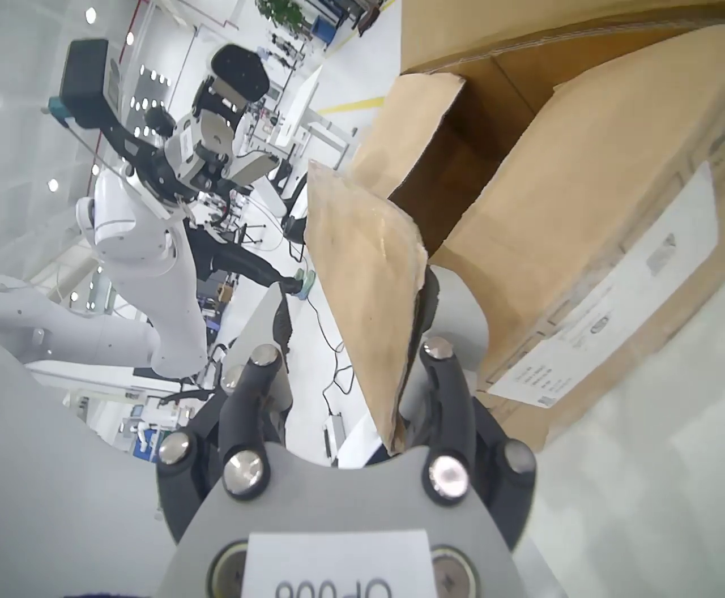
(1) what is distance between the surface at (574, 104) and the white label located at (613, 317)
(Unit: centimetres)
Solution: About 11 centimetres apart.
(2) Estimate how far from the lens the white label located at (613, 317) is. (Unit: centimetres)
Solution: 12 centimetres.
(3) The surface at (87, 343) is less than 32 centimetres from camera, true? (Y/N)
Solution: N
